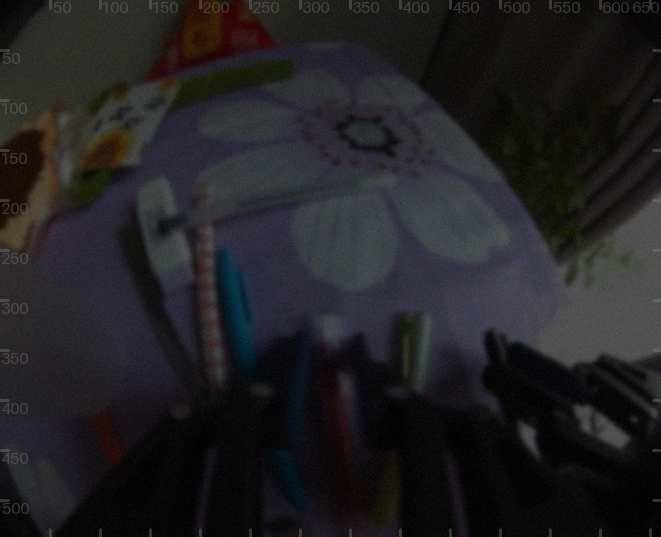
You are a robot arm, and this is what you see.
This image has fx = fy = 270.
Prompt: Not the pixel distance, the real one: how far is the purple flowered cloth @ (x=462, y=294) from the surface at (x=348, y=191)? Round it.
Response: 10cm

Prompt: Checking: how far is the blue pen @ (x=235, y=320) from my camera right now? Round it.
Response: 12cm

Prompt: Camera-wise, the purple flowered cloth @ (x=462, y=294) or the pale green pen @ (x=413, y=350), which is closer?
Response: the pale green pen

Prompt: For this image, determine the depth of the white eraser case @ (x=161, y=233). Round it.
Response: 12cm

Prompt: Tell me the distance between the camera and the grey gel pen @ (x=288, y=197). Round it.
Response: 14cm

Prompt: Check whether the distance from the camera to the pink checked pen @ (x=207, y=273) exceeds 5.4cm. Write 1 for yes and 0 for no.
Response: 1

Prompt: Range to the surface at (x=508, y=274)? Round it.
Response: 15cm

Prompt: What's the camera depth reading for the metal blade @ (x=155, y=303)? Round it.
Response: 12cm

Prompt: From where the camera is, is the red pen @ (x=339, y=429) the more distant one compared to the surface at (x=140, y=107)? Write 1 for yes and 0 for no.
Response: 0

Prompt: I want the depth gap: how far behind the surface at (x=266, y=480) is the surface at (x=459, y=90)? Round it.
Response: 46cm

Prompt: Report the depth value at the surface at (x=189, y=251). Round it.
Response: 13cm

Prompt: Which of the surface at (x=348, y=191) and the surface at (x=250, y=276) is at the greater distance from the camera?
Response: the surface at (x=348, y=191)

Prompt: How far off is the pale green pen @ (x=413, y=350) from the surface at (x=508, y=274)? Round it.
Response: 10cm

